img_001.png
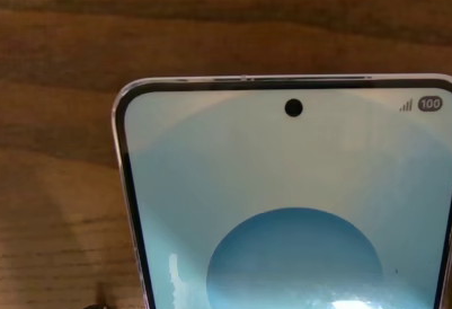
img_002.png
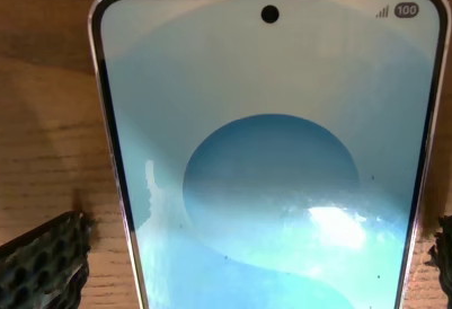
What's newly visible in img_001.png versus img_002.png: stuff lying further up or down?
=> up
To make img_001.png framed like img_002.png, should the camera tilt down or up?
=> down
